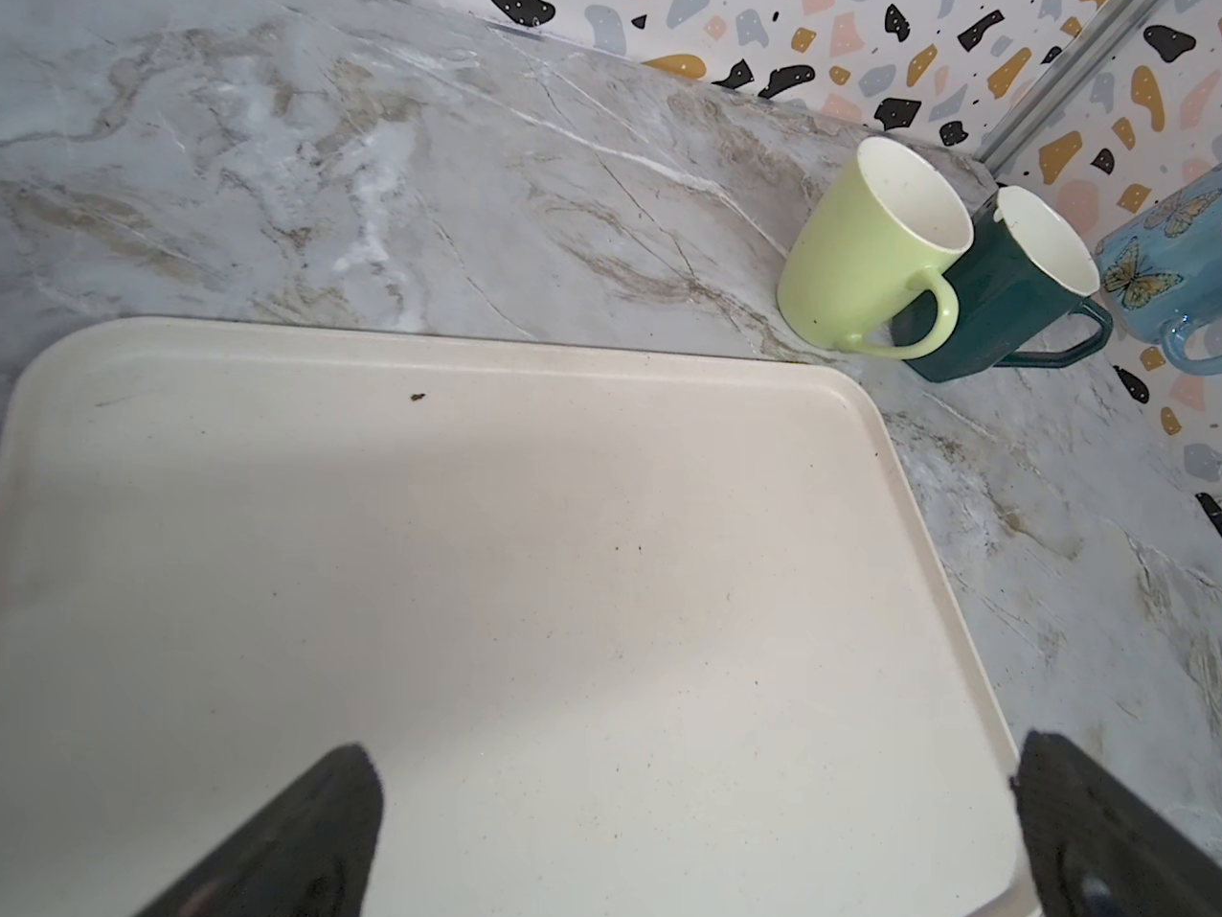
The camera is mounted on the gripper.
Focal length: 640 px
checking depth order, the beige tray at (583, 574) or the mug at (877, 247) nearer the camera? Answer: the beige tray
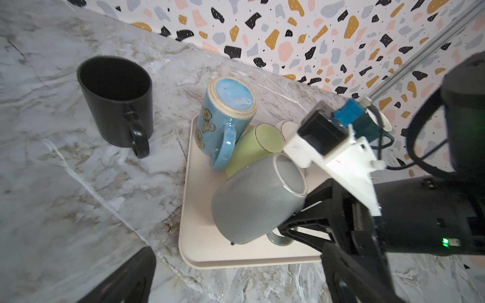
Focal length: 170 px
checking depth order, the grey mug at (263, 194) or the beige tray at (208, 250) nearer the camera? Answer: the grey mug
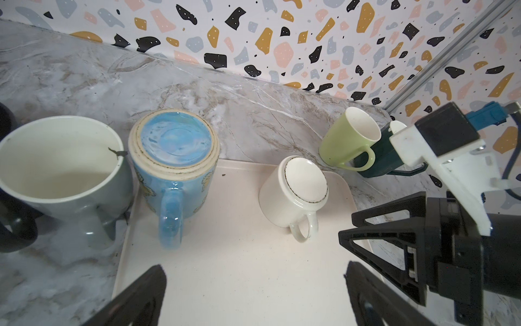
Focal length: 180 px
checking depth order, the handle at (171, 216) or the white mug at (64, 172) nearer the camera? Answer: the handle
